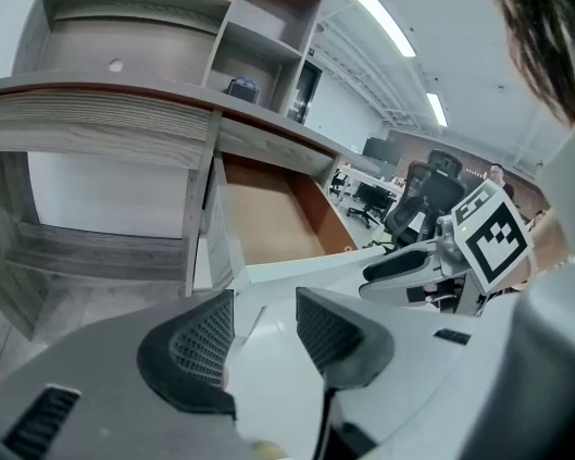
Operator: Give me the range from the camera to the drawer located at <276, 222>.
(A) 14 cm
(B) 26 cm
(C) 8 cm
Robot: B
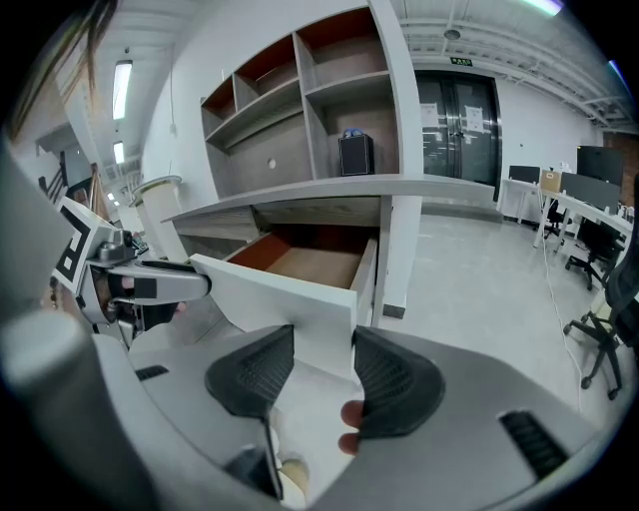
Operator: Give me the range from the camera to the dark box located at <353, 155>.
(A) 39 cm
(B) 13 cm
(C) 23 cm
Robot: A
